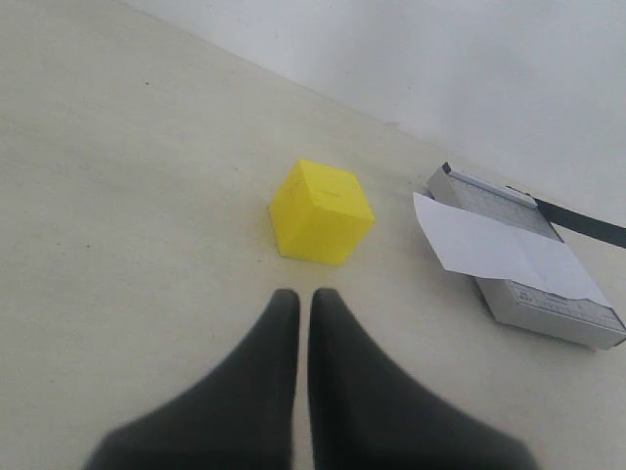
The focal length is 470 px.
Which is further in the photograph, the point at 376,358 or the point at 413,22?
the point at 413,22

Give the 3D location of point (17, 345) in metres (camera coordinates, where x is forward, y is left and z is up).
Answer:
(0.249, 0.151, -0.068)

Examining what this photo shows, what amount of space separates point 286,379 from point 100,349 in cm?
22.8

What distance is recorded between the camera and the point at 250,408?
0.06 metres

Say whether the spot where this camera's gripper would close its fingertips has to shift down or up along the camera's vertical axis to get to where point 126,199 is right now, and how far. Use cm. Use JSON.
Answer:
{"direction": "up", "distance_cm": 3.9}

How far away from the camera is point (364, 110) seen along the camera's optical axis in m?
0.72

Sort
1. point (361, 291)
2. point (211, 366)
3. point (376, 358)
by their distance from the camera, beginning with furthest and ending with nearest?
point (361, 291) → point (211, 366) → point (376, 358)

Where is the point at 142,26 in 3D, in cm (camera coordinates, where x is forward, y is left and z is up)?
(56.6, 19.5, 22.3)

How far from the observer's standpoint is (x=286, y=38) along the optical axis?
634mm

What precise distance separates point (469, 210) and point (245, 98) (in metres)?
0.30

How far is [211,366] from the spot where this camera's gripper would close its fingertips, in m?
0.19

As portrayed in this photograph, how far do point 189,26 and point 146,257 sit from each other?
0.40m

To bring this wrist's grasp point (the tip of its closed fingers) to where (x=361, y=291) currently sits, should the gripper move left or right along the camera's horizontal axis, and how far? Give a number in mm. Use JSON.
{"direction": "right", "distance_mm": 49}

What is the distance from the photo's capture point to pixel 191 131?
46.1cm

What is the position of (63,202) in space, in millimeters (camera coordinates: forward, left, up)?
(327, 167, 8)

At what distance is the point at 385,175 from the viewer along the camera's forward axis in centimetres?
60.5

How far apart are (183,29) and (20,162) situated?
1.145ft

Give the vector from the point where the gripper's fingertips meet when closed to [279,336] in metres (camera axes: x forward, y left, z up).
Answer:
(-0.032, 0.005, 0.005)

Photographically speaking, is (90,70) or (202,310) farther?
(90,70)

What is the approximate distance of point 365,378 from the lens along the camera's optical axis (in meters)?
0.08

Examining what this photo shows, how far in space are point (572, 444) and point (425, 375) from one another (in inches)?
6.00

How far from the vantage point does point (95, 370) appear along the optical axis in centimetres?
25.8

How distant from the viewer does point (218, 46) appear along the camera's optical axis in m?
0.63

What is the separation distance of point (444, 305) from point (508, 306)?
6.6 centimetres

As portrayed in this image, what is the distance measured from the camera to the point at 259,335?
0.296 ft

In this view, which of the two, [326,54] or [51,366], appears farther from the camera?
[326,54]

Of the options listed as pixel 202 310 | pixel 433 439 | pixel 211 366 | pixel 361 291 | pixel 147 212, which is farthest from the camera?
pixel 361 291
